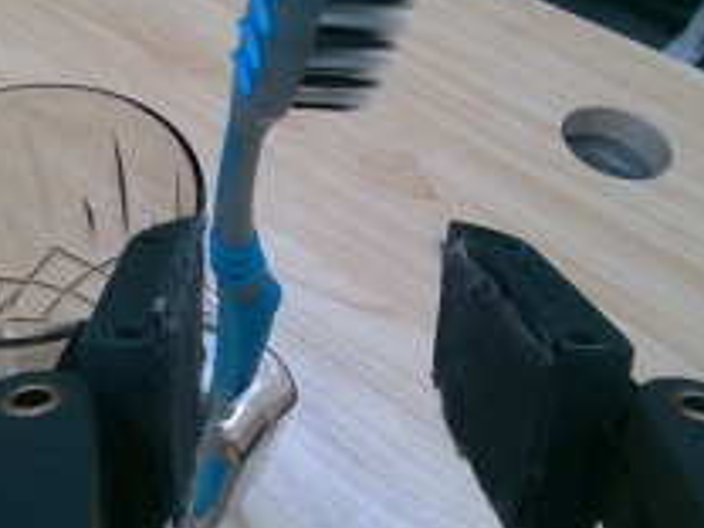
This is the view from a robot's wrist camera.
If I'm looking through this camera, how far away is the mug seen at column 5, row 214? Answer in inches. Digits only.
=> 7.8
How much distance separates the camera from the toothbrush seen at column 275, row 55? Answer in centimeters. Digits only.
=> 9.4
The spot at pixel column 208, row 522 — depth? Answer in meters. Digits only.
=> 0.190
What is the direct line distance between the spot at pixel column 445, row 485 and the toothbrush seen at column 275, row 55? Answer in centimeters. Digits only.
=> 17.3
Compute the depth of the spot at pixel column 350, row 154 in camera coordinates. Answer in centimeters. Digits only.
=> 32.3
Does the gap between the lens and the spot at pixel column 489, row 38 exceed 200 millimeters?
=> Yes
